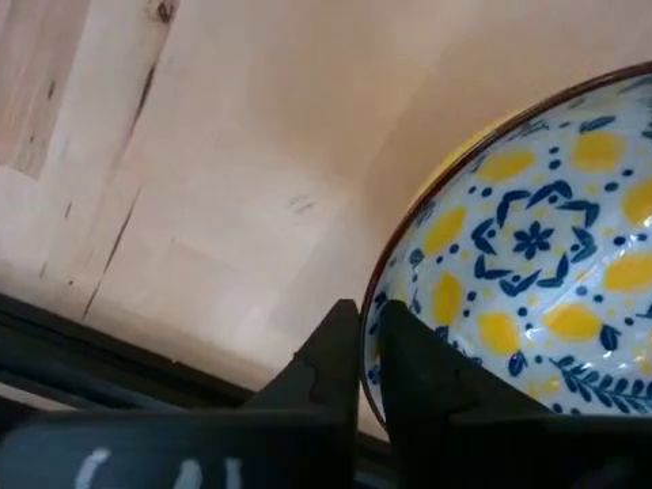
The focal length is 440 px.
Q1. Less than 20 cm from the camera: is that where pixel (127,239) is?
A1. yes

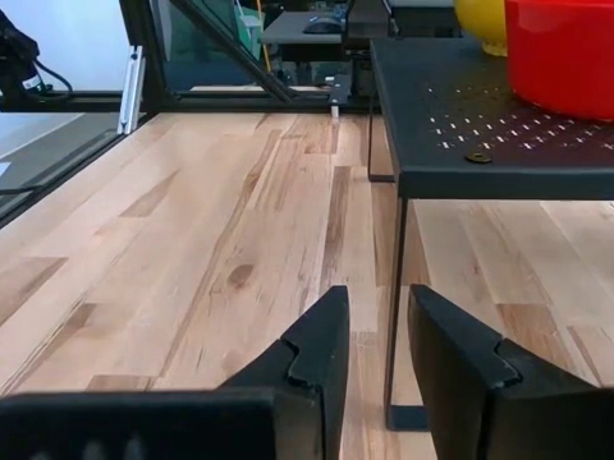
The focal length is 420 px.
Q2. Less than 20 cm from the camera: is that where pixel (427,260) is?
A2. no

